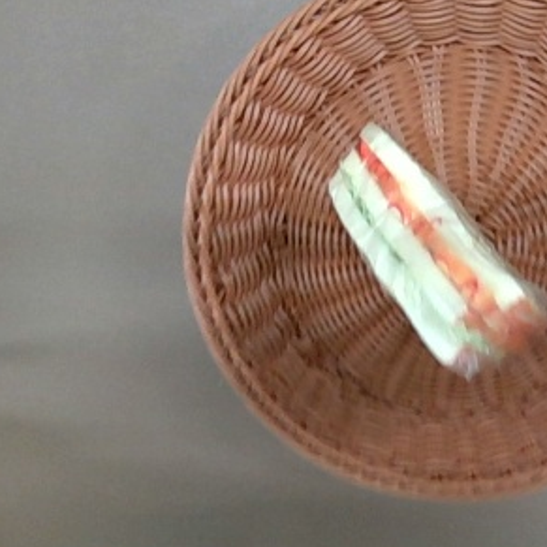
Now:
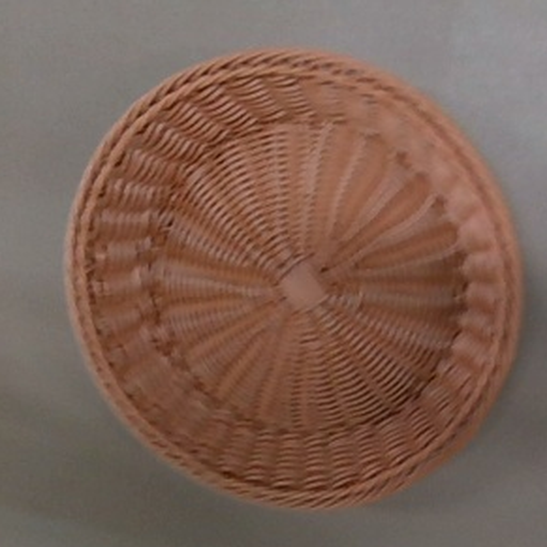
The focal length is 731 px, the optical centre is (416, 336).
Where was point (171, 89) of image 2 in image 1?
[264, 56]
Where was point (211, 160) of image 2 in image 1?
[314, 133]
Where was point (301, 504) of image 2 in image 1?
[529, 485]
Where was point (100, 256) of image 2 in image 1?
[227, 278]
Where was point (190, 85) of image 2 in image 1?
[286, 45]
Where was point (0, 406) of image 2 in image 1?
[144, 482]
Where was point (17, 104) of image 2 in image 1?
[68, 138]
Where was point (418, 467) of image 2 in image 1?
out of view
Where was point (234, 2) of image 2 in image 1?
out of view
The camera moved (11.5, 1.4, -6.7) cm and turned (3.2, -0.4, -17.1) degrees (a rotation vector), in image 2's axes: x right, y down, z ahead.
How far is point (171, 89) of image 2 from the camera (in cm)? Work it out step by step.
Same point in image 1: (264, 56)
Lens distortion: small
Without the rotation = (264, 56) rotated by (-3.2, 0.4, 17.1) degrees = (353, 71)
Disparity in x = 353 - 171 = 182 px
Pixels from centre = 353 - 416 = -63 px
Depth = (focal length * move right - pixels from centre * move ahead) / disparity = (731 * 11.5 - (-63) * (-6.7)) / 182 = (8406.5 - 422.1) / 182 = 7984.4 / 182 = 43.9 cm
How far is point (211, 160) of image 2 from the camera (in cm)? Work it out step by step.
Same point in image 1: (314, 133)
Lens distortion: small
Without the rotation = (314, 133) rotated by (-3.2, 0.4, 17.1) degrees = (378, 156)
Disparity in x = 378 - 211 = 167 px
Pixels from centre = 378 - 416 = -38 px
Depth = (focal length * move right - pixels from centre * move ahead) / disparity = (731 * 11.5 - (-38) * (-6.7)) / 167 = (8406.5 - 254.6) / 167 = 8151.9 / 167 = 48.8 cm
